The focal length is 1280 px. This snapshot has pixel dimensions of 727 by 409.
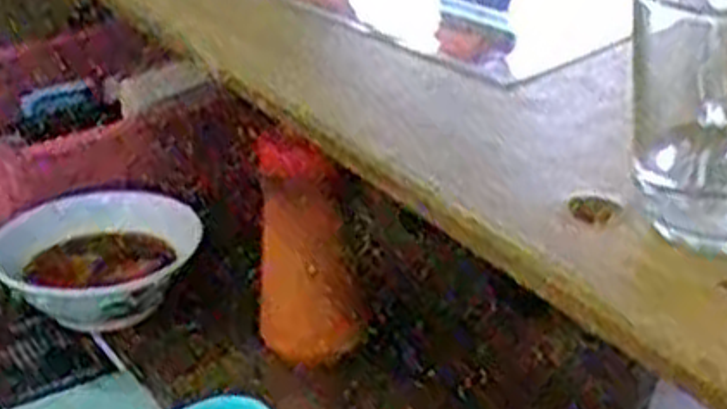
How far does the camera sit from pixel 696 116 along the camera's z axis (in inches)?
18.41

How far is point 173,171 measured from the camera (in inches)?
47.14

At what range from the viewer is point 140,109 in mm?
1115

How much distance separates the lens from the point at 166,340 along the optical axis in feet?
3.04

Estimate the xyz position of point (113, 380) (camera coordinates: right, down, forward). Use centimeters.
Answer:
(-17.9, 12.5, 89.9)

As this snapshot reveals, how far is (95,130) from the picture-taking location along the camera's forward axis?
1.12 metres

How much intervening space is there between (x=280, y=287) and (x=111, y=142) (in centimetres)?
28.1

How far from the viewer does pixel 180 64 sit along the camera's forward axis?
3.606 ft

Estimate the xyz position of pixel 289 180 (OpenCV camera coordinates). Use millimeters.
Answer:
(-54, -17, 930)

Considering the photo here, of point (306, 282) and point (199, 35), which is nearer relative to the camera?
point (306, 282)

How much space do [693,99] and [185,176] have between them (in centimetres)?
79.6

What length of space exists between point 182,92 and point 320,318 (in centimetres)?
28.4

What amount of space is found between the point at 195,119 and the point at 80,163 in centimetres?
11.6

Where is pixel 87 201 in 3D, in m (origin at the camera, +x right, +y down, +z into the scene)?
(-0.235, -0.003, 1.080)

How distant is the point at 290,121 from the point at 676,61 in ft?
1.60

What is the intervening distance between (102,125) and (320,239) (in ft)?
0.85

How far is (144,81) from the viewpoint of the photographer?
109.2 cm

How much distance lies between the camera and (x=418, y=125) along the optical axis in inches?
49.03

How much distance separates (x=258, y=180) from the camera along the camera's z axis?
0.92 m

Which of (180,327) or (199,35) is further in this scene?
(199,35)

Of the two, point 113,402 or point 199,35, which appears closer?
point 113,402
